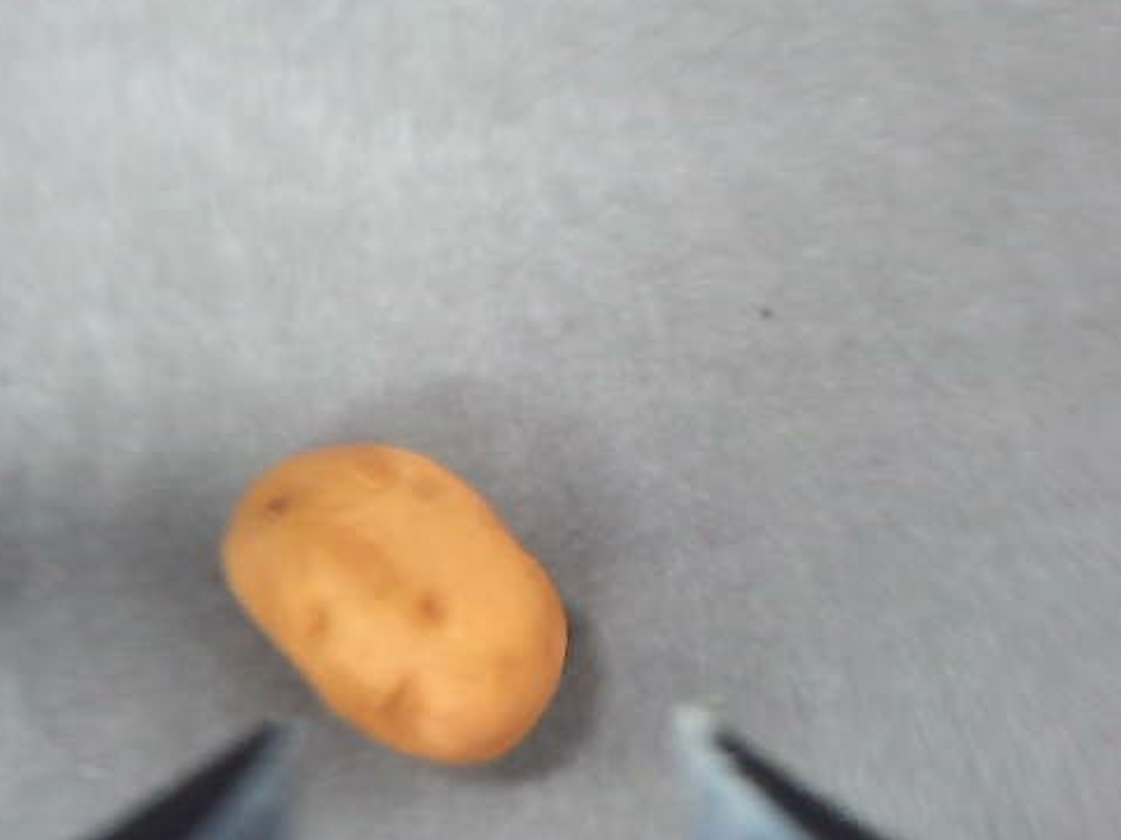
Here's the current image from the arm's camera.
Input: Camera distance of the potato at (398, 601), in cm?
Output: approximately 22.7 centimeters
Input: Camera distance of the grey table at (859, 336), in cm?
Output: approximately 31.9 centimeters
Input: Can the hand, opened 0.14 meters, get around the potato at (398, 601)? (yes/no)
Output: yes
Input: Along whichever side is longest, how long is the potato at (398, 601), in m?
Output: approximately 0.087 meters
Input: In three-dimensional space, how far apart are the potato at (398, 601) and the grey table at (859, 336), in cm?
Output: approximately 17.6 centimeters
